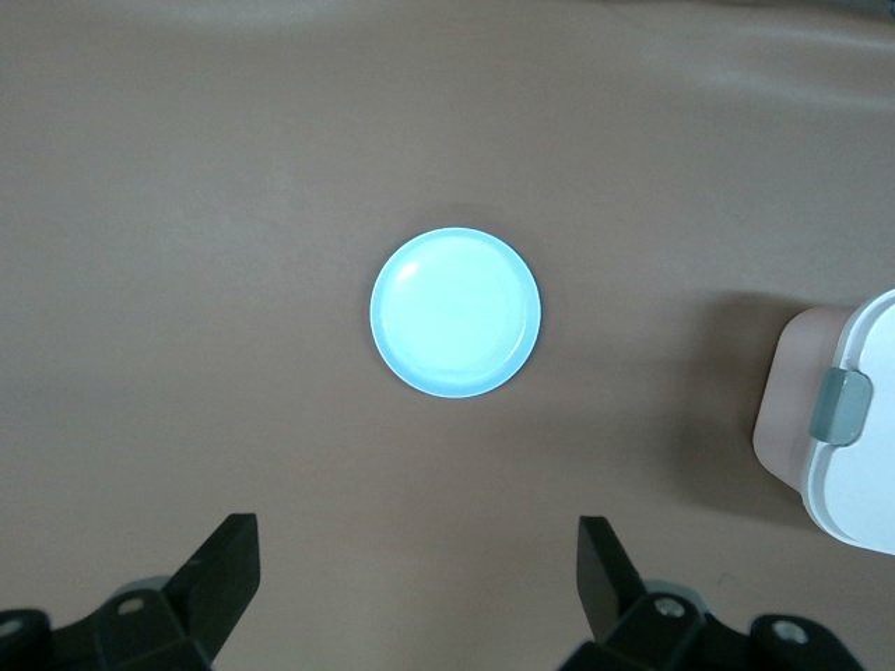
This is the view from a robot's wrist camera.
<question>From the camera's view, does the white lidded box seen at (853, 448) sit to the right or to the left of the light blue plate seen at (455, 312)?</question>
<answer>Right</answer>
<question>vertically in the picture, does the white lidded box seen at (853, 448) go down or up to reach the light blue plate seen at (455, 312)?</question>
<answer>Up</answer>
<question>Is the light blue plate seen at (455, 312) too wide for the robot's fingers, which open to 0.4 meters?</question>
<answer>No</answer>
